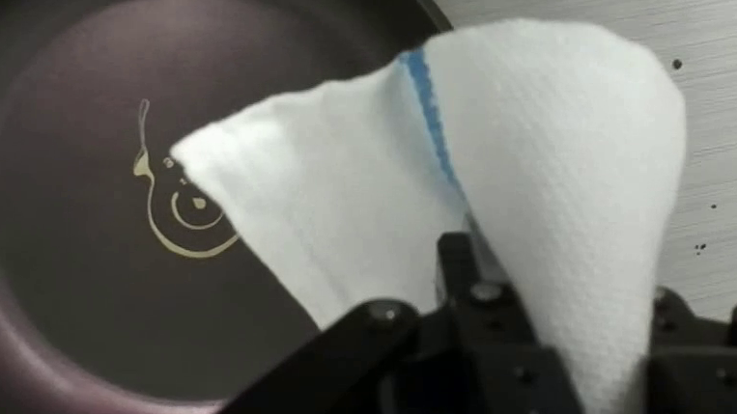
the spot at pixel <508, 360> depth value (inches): 4
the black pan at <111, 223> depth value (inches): 16
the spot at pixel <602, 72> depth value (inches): 5
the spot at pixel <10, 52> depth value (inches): 15
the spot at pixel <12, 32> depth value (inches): 15
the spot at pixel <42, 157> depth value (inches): 15
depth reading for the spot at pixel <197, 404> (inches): 16
